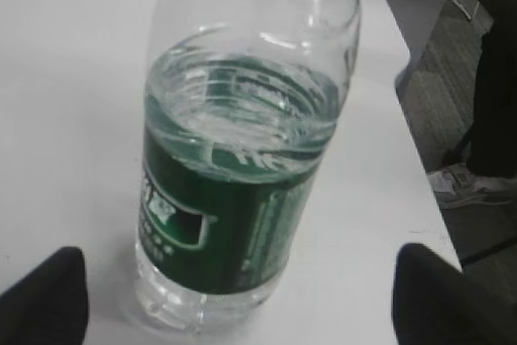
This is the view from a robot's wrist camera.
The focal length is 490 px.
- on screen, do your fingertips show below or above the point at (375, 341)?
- above
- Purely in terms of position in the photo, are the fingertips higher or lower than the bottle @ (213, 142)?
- lower
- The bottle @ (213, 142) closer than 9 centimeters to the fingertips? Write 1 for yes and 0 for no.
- 1
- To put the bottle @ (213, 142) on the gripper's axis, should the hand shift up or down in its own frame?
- up
